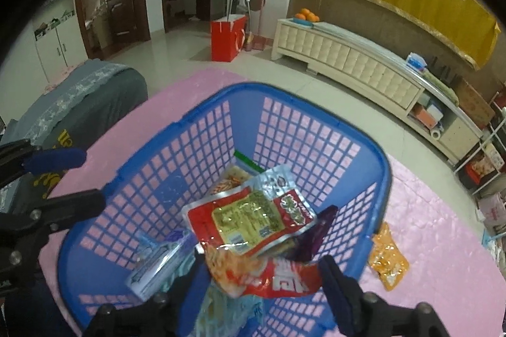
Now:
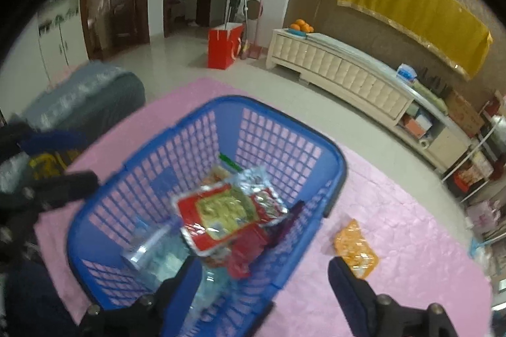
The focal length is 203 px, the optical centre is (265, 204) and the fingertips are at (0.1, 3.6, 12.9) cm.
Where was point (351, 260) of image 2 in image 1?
[382, 267]
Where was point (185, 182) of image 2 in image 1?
[196, 187]
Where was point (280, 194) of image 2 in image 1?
[306, 196]
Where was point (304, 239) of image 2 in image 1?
[358, 262]
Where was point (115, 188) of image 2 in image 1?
[109, 201]
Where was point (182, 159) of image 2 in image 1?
[191, 160]
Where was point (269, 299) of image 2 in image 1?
out of view
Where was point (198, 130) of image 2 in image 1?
[210, 125]
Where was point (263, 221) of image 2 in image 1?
[289, 229]
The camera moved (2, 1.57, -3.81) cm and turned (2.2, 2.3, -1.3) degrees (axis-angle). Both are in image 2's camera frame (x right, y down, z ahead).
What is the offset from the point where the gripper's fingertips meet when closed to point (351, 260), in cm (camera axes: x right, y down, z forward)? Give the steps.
Same point in image 1: (382, 267)
Lens distortion: too large to triangulate
Depth by eye ≈ 27.4 cm
Right of the camera ≈ 12.9 cm
Down from the camera ≈ 8.3 cm
Offset = (right, down, depth) - fingertips = (12.9, 8.3, 27.4) - (0.1, 3.6, 12.9) = (12.8, 4.7, 14.5) cm
Between the fingers? no
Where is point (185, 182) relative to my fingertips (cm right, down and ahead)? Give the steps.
Same point in image 1: (196, 187)
Lens distortion: small
Without the rotation = (196, 187) rotated by (-2.2, -2.3, 1.3) degrees = (187, 193)
Shift in y = 193 - 182 = 11 px
Pixels from centre = 193 - 204 = -11 px
Depth = (focal length * move down - pixels from centre * move ahead) / shift = (203 * 1.57 - (-11) * (-3.81)) / 11 = (318.71 - 41.91) / 11 = 276.8 / 11 = 25.2 cm
Right of the camera ≈ -10.6 cm
Down from the camera ≈ -2.9 cm
Offset = (right, down, depth) - fingertips = (-10.6, -2.9, 25.2) - (0.1, 3.6, 12.9) = (-10.7, -6.5, 12.3) cm
Between the fingers? no
